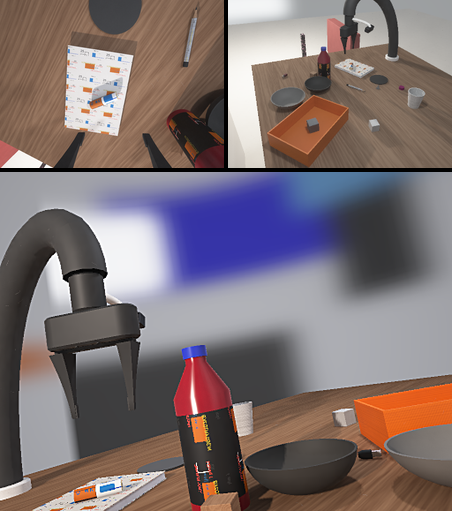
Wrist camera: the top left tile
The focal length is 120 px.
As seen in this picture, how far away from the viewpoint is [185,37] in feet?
0.794

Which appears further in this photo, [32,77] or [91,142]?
[91,142]

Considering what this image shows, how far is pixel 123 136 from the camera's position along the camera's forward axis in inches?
12.44

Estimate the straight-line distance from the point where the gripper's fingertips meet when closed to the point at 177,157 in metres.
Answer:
0.280

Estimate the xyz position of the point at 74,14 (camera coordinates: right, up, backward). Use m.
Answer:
(-0.078, 0.144, -0.241)

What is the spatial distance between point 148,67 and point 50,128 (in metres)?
0.303

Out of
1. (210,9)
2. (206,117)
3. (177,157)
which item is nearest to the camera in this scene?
(210,9)

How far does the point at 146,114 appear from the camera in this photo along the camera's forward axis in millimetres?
295

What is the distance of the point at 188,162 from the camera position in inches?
12.95

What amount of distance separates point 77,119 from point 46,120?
0.309 ft

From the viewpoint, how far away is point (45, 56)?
0.268 m

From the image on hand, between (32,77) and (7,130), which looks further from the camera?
(7,130)

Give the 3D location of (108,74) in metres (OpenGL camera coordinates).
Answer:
(-0.009, 0.020, -0.259)

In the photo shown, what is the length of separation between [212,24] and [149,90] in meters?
0.181

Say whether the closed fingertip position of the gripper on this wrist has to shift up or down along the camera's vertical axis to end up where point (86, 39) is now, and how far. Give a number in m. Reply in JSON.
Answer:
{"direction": "up", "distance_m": 0.168}

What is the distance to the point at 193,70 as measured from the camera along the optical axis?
0.851ft

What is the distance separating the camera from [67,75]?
0.264 metres

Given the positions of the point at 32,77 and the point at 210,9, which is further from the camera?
the point at 32,77

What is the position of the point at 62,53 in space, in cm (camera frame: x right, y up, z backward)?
(-11.4, 6.9, -26.4)

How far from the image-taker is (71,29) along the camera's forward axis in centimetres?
24.9

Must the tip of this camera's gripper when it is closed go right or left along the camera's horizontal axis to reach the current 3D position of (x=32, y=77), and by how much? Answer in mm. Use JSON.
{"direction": "left", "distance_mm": 196}

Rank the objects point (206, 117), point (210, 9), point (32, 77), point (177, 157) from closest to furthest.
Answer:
point (210, 9)
point (206, 117)
point (32, 77)
point (177, 157)

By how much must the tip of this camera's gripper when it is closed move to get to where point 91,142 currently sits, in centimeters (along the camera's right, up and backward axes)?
(-6.0, -9.5, -16.4)

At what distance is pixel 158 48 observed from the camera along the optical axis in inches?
9.85

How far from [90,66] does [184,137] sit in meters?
0.236

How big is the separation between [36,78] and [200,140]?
0.361m

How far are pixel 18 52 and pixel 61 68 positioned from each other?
10.4 centimetres
